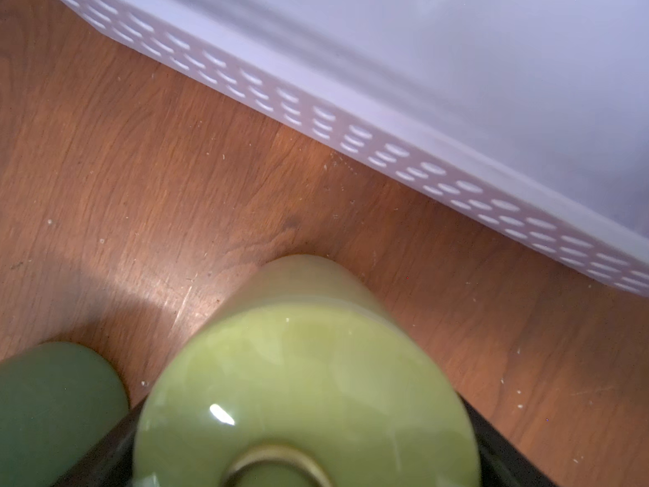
When pixel column 156, row 159 and pixel column 373, row 319 are compared by distance to the camera, the closer is pixel column 373, row 319.
Along the camera's viewing axis, pixel column 595, row 24 is 0.155 m out.
A straight line from pixel column 523, row 316 to pixel column 595, row 24 would be 0.148 m long.
